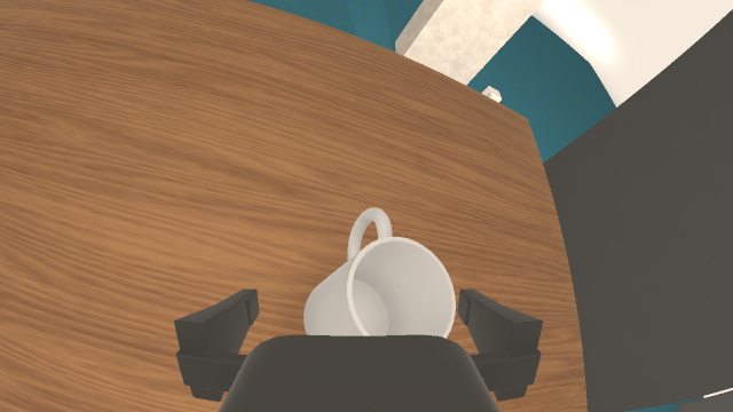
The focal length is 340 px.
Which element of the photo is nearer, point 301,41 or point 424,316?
point 424,316

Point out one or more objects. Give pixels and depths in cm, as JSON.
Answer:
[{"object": "mug", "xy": [383, 288], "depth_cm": 28.0}]

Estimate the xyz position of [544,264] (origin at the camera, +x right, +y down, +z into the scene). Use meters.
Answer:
(0.242, 0.080, 0.418)

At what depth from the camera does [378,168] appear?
36.1cm

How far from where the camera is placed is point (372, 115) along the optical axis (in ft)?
1.302

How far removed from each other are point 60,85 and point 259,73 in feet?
0.736

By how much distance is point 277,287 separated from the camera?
257 millimetres

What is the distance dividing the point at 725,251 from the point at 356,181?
1.829 ft

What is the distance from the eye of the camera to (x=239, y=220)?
0.880 ft

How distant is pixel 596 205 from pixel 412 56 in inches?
52.03

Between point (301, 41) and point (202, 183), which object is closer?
point (202, 183)

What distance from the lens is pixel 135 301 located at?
0.662ft

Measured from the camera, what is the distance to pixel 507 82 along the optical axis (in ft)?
7.460

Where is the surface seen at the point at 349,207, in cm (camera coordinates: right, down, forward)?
(-1.6, 0.2, 32.2)

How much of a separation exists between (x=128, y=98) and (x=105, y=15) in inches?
6.37

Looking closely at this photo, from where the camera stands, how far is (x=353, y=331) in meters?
0.183

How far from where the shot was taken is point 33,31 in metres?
0.232

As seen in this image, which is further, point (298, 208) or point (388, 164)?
point (388, 164)
